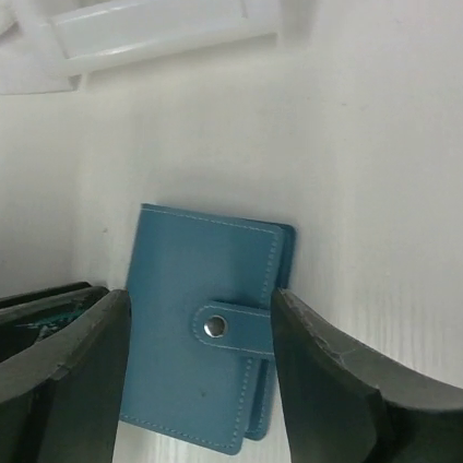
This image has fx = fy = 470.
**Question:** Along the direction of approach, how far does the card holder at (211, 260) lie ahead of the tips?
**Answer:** 0.052 meters

